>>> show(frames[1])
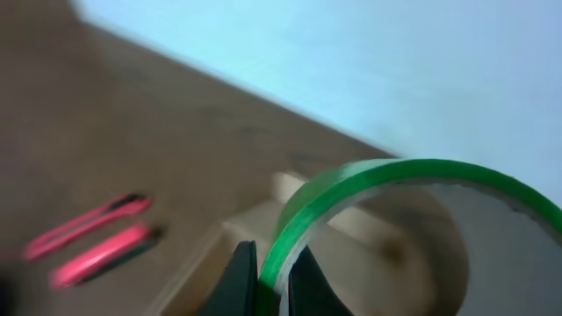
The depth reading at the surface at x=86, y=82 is 22.7 inches.
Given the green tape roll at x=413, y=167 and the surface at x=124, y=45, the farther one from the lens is the surface at x=124, y=45.
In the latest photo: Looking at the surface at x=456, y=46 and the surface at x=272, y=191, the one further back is the surface at x=272, y=191.
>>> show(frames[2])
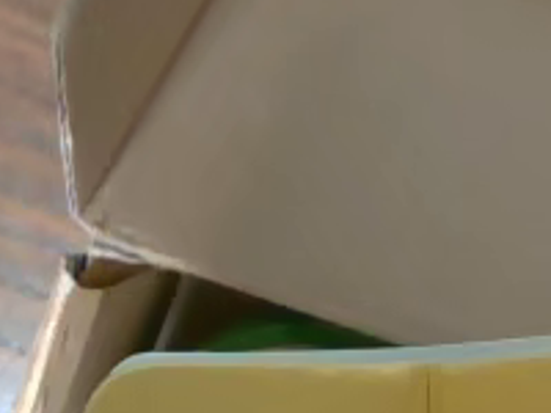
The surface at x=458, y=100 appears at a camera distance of 6.7 inches.
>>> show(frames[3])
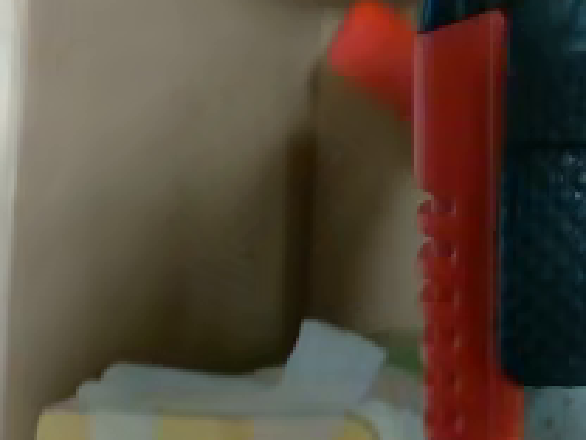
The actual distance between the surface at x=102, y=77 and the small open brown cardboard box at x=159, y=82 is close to 0.6 inches.
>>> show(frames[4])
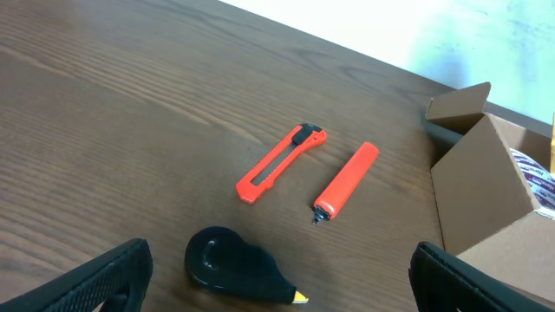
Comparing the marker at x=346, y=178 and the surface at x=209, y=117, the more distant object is the surface at x=209, y=117.
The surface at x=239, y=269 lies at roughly 8.1 inches from the camera.
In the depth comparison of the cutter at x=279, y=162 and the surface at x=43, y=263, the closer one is the surface at x=43, y=263.
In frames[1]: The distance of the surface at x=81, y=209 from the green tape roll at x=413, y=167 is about 18.3 inches.
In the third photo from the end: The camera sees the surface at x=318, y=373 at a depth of 3.2 inches.
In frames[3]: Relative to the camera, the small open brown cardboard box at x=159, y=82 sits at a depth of 9.3 inches.
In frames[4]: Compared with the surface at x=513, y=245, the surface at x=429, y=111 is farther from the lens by 7.1 inches.
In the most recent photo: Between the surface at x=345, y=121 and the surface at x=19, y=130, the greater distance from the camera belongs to the surface at x=345, y=121.
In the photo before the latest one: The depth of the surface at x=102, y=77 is 8.8 inches.
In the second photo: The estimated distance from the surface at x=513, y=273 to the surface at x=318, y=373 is 3.0 inches.
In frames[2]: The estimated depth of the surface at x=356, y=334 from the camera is 5.4 inches.
